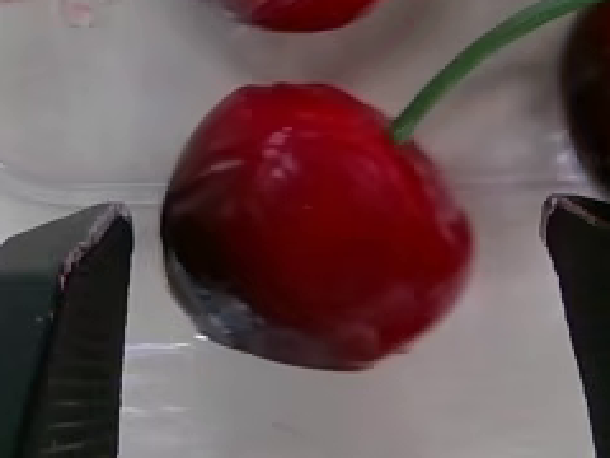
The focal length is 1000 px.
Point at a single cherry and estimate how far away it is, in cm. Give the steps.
Pixel: (318, 227)
Opposite edges: (172, 181), (467, 279)
Apparent size = sqrt((467 - 172)^2 + (279 - 181)^2) = 311 px
True size ≈ 3.1 cm
Depth = focal length * true size / apparent size = 1000 * 3.1 / 311 = 10.0 cm
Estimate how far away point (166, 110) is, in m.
0.107
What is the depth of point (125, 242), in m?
0.106
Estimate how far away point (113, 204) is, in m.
0.108
